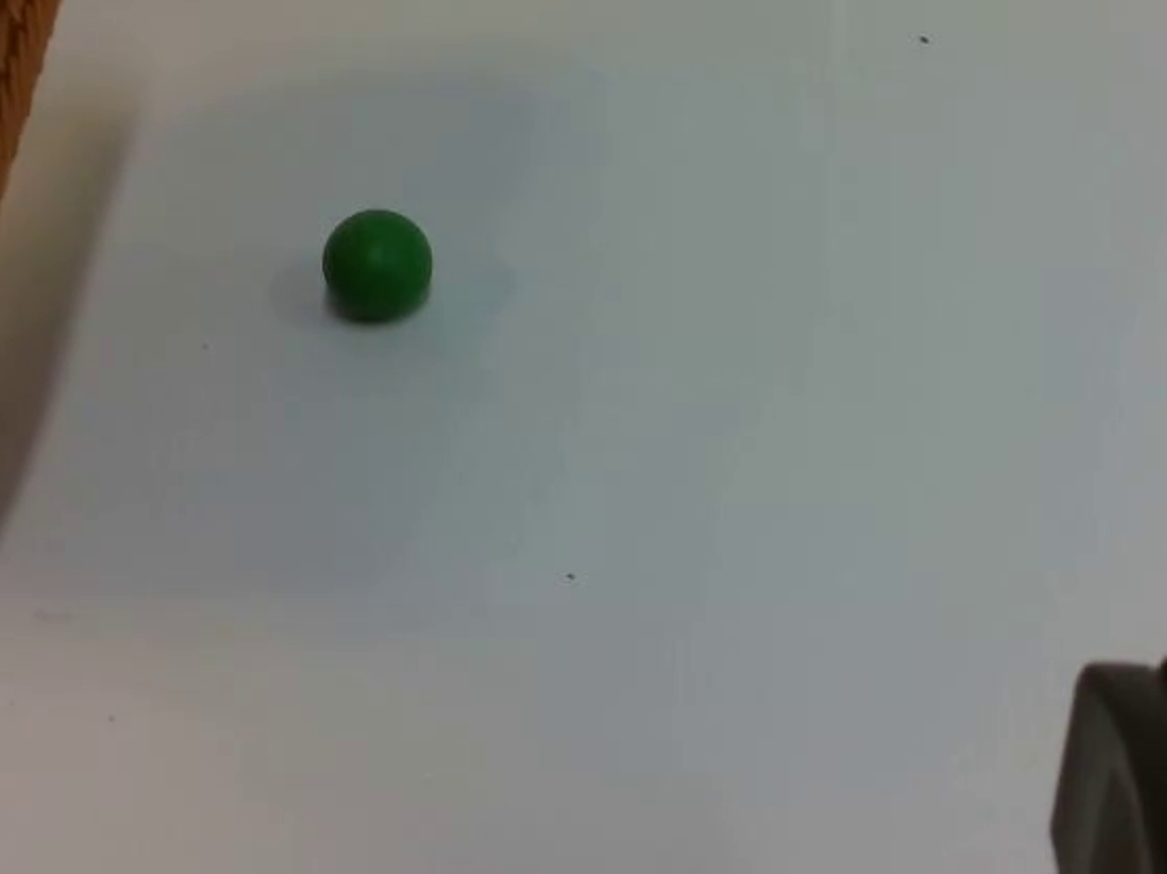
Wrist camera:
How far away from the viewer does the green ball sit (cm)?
51.9 cm
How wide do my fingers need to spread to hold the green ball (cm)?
4.3 cm
